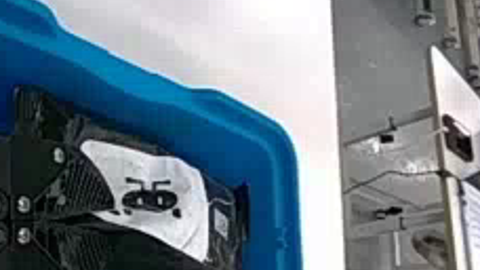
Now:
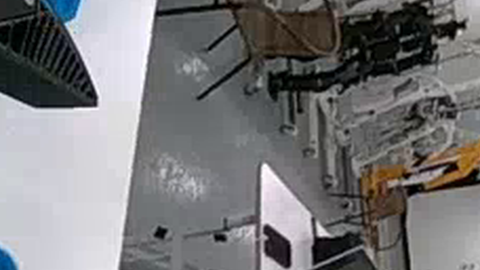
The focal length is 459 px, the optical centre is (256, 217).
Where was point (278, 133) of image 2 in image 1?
[413, 26]
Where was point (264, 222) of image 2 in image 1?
[442, 112]
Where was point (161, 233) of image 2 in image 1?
hidden
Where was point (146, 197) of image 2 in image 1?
hidden
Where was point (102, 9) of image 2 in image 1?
out of view
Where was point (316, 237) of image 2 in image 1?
out of view
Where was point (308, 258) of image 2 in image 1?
out of view
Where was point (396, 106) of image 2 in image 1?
out of view
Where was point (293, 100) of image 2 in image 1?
out of view
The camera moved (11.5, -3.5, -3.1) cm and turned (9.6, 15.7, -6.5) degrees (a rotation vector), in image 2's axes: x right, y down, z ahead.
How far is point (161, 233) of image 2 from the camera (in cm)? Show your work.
In image 1: hidden, so can't triangulate
Depth by eye: about 136.7 cm
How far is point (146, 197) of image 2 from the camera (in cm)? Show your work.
In image 1: hidden, so can't triangulate
Depth by eye: about 191.3 cm
